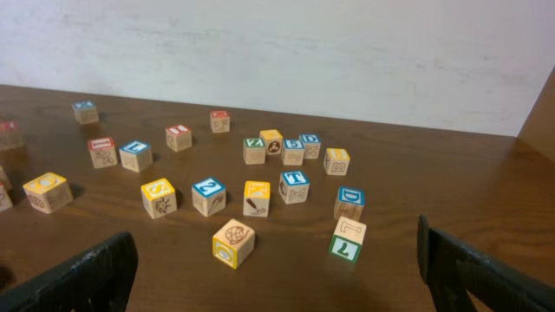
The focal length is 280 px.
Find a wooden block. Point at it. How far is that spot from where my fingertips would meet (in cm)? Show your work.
Where the fingertips would meet: at (274, 258), depth ≈ 9.5 cm
Wooden block: at (234, 237), depth ≈ 27.0 cm
Ahead = object depth - fingertip depth = 27.0 - 9.5 = 17.5 cm
Right of the fingertips ≈ -3.9 cm
Down from the fingertips ≈ 4.5 cm
Straight-line distance = sqrt(ahead^2 + right^2 + down^2) = sqrt(17.5^2 + (-3.9)^2 + 4.5^2) = 18.5 cm
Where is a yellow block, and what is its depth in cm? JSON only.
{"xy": [157, 189], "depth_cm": 31.7}
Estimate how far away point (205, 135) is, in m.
0.498
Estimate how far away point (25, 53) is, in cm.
56.6
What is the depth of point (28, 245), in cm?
27.4
